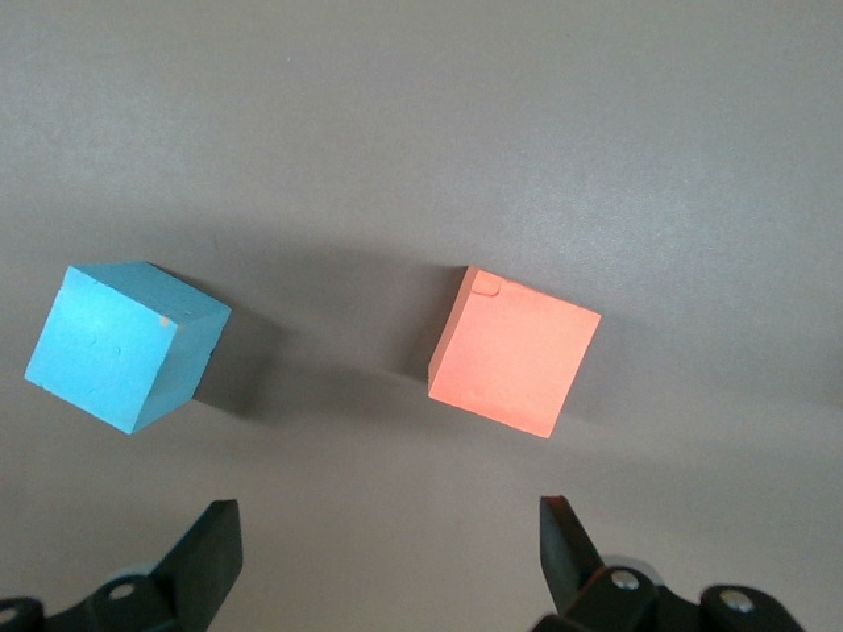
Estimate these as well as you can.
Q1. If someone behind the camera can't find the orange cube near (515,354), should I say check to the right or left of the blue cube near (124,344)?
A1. Right

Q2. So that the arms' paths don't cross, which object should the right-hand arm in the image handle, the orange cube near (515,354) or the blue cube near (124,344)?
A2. The orange cube

